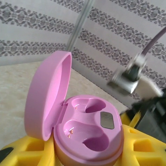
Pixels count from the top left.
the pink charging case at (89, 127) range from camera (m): 0.078
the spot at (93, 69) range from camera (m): 0.891
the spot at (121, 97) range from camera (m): 0.845
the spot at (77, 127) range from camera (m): 0.079
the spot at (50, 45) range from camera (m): 0.779
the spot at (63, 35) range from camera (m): 0.817
